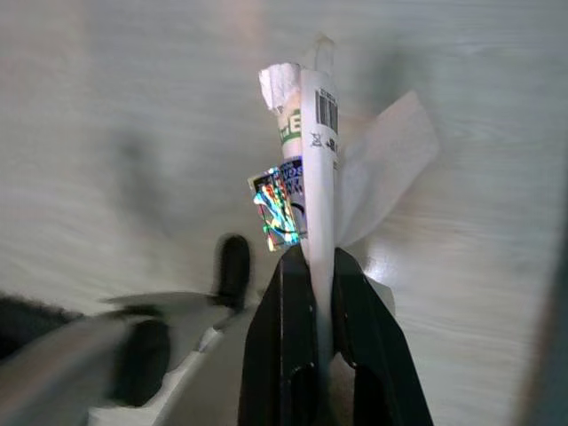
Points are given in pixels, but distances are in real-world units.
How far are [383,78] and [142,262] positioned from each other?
52.0 centimetres

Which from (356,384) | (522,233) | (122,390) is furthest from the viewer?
(522,233)

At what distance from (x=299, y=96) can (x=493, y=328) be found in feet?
1.930

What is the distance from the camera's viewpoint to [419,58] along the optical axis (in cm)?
55.6

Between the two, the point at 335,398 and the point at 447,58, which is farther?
the point at 447,58

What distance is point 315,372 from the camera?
6.7 centimetres

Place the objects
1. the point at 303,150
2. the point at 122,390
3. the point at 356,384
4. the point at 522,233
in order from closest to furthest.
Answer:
the point at 356,384 → the point at 303,150 → the point at 122,390 → the point at 522,233

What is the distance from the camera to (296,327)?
0.232 feet

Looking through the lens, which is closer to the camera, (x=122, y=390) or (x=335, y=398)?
(x=335, y=398)

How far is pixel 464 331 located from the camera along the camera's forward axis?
55.3 cm

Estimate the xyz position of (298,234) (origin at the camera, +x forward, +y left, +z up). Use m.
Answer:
(0.086, -0.003, -0.006)

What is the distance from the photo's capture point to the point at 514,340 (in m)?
0.542

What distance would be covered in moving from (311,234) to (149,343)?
1.132ft

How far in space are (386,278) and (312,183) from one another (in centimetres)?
52.2

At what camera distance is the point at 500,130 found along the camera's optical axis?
539 mm

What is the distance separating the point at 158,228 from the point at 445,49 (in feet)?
1.837

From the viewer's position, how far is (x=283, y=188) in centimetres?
8.9

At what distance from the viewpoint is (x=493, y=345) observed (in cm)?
54.7

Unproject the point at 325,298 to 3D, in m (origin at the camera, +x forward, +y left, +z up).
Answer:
(0.080, -0.009, -0.020)

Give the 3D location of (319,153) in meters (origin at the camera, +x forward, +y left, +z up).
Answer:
(0.090, -0.009, 0.014)

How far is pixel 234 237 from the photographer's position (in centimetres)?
61.8

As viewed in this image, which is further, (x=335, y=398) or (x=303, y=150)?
(x=303, y=150)

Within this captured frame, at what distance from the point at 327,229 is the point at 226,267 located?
0.538 m
